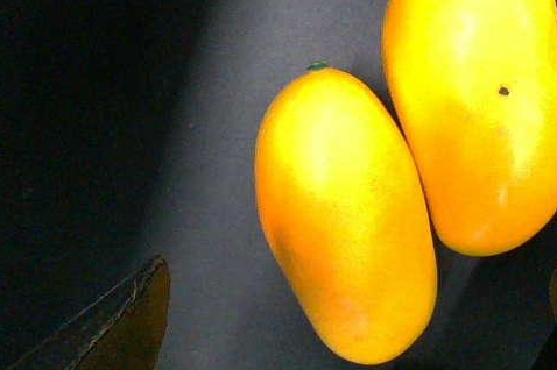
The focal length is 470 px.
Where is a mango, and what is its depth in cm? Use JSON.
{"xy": [345, 212], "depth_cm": 14.5}
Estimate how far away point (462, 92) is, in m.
0.14
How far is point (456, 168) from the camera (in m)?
0.15
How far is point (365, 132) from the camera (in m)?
0.14
